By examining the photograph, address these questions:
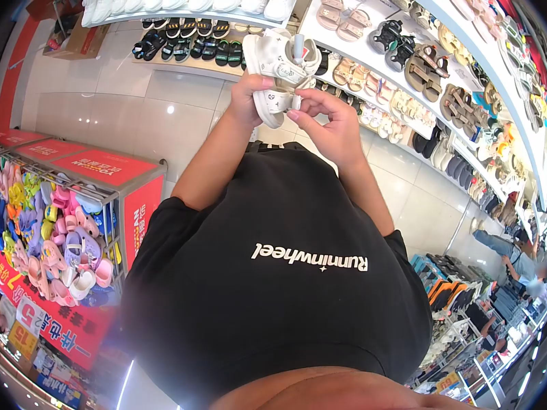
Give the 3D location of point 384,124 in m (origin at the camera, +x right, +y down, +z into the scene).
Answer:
(0.770, -0.561, 1.237)

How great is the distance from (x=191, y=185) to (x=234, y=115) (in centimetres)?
13.8

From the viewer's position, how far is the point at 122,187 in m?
0.81

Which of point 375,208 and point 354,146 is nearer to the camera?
point 354,146

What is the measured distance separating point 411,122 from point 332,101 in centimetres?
103.8

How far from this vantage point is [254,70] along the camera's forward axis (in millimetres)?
240

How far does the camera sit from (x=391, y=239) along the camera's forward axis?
1.217 feet

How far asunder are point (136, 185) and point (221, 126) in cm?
86.8

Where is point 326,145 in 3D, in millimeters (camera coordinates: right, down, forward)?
(74, -83, 280)

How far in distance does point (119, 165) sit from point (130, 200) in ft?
1.21

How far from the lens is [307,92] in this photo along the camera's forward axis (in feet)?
0.85

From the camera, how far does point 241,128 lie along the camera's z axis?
0.31 m

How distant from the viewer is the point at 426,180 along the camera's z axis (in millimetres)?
1649

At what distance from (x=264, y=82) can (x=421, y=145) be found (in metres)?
1.41

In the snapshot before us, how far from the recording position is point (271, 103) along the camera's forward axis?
267 mm

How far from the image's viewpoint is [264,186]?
295 mm

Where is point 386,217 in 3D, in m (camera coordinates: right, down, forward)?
(0.217, 0.024, 0.365)

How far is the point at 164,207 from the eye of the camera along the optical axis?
1.110 ft

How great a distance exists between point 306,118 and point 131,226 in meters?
1.09
